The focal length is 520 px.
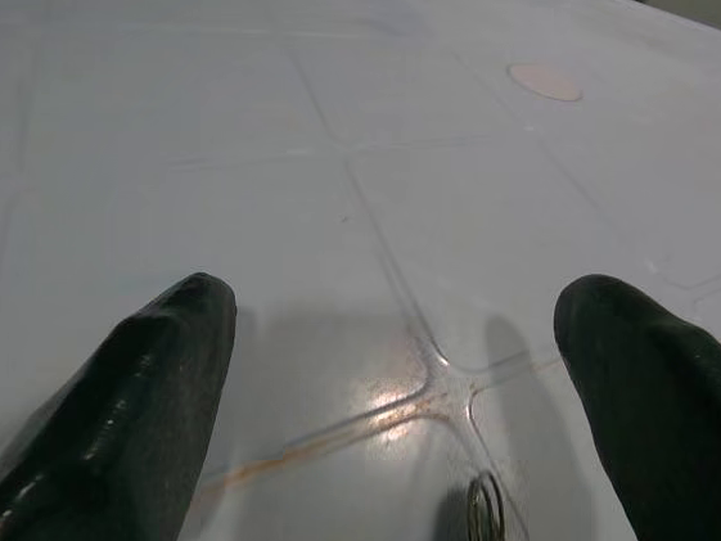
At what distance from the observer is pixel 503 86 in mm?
295

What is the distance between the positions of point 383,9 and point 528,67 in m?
0.103

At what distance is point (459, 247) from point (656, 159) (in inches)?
6.22

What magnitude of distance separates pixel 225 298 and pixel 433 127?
0.535 feet

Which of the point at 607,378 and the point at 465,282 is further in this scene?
the point at 465,282

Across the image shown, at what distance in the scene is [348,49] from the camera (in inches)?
11.12

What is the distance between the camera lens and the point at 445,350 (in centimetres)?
14.1

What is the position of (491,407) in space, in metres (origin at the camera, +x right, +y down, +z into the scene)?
(0.033, 0.034, 0.130)

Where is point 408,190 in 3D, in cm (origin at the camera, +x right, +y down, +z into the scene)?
(1.8, -2.9, 19.4)

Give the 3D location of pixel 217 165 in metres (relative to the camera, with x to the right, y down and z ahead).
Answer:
(-0.049, -0.036, 0.180)

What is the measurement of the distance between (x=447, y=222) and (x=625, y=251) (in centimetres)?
7.2

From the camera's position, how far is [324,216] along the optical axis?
172 mm

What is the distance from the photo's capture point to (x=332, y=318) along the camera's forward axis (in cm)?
14.1

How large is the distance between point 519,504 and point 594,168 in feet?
0.590

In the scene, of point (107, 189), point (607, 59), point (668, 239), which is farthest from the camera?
point (607, 59)

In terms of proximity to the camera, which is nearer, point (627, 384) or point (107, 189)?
point (627, 384)

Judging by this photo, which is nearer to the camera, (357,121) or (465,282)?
(465,282)

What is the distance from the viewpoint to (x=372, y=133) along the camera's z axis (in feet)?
0.722

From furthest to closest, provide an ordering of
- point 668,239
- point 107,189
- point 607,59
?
point 607,59 → point 668,239 → point 107,189

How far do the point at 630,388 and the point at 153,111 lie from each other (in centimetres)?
18.3

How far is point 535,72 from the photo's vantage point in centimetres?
32.3

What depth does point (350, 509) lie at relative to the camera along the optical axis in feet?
0.344

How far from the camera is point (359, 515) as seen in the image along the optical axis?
0.342ft
